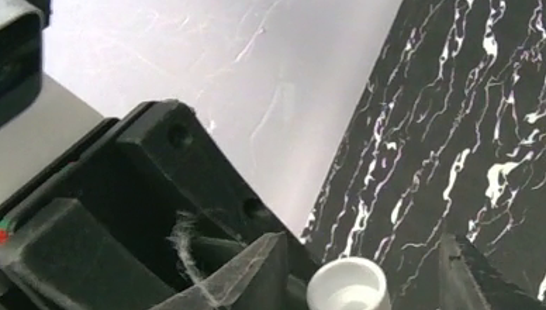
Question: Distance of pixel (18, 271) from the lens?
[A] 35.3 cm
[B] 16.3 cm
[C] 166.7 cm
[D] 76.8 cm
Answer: B

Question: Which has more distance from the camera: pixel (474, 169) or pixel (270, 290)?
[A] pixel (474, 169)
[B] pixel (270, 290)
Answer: A

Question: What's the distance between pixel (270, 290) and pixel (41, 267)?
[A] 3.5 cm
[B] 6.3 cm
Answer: B

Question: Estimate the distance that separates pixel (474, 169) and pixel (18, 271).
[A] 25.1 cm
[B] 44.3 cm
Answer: B

